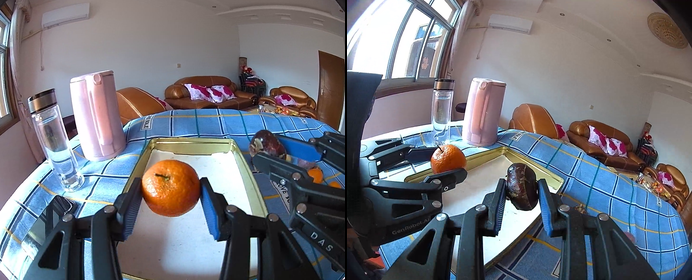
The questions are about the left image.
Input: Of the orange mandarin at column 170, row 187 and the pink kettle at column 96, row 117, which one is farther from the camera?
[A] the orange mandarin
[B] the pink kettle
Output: [B] the pink kettle
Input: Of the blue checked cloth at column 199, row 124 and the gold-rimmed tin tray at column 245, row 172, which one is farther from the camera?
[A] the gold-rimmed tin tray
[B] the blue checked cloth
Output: [B] the blue checked cloth
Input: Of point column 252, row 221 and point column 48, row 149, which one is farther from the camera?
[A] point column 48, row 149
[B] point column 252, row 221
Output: [A] point column 48, row 149
